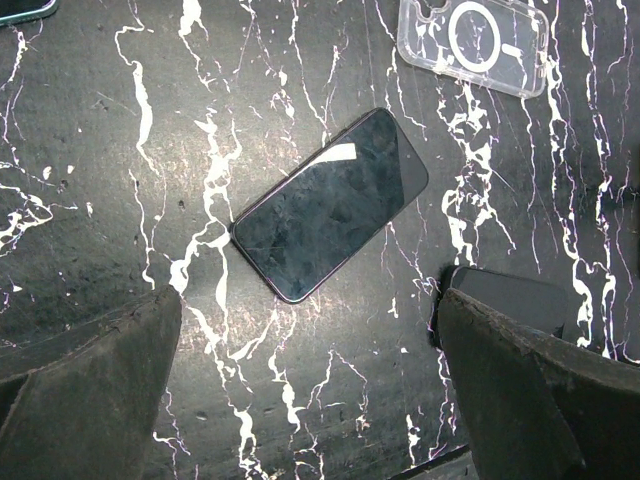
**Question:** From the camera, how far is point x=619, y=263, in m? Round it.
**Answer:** Roughly 0.45 metres

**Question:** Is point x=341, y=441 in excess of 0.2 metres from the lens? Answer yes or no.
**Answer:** Yes

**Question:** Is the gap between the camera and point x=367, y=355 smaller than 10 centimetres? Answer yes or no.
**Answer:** No

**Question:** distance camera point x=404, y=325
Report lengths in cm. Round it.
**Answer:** Roughly 34 centimetres

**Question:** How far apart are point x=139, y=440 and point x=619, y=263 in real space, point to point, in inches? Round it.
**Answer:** Roughly 19 inches

